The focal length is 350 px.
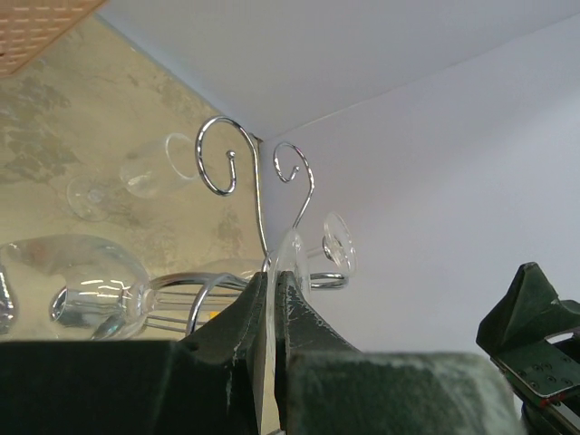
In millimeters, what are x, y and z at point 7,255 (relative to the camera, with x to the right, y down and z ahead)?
(-309, 37, 375)

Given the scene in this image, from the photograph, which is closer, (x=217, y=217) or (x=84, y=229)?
(x=84, y=229)

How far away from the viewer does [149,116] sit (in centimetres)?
63.6

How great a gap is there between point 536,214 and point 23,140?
2.764 ft

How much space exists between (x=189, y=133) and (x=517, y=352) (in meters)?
0.67

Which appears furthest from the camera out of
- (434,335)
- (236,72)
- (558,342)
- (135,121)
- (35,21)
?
(236,72)

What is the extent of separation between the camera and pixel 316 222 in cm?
88.8

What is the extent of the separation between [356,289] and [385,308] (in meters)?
0.08

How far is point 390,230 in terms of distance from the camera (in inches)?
31.41

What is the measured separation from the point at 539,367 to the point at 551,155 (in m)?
0.59

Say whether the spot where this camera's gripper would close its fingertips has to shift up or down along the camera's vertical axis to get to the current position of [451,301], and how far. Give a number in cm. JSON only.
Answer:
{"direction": "down", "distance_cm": 13.7}

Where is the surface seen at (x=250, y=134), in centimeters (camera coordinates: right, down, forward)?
(-12.2, -23.9, 98.0)

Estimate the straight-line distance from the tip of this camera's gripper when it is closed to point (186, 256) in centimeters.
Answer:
51.8

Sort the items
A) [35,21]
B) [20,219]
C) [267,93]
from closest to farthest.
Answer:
1. [35,21]
2. [20,219]
3. [267,93]

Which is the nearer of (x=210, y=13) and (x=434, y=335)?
(x=210, y=13)

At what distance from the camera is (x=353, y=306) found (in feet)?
2.60

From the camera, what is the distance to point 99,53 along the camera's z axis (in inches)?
22.38

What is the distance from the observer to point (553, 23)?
0.73 metres

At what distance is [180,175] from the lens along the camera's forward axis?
400 mm

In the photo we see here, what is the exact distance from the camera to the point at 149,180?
0.42m

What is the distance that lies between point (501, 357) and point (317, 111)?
779mm

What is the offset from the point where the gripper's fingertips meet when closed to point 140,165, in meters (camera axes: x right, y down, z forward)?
(-0.182, -0.093, 0.283)

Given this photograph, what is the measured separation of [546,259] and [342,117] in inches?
22.13

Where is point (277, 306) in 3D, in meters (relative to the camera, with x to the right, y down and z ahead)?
(-0.005, 0.025, 0.104)

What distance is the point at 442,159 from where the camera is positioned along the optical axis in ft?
2.56

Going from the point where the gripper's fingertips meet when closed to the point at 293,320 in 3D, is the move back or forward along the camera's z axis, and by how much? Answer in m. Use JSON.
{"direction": "back", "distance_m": 0.057}

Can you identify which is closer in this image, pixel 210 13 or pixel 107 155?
pixel 107 155
